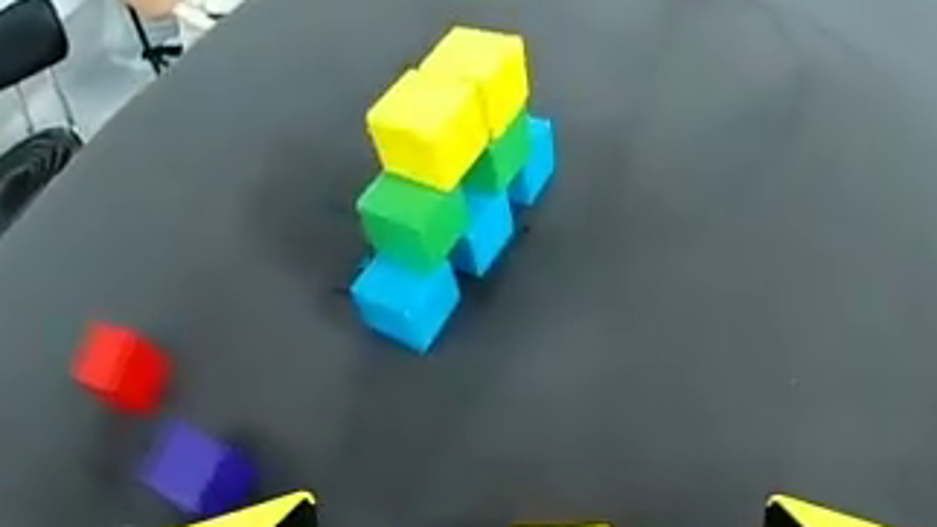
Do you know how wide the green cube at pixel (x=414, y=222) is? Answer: From the image, the width of the green cube at pixel (x=414, y=222) is estimated at 1.6 inches.
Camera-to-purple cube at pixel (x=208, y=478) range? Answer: The range from the camera to the purple cube at pixel (x=208, y=478) is 7.8 inches.
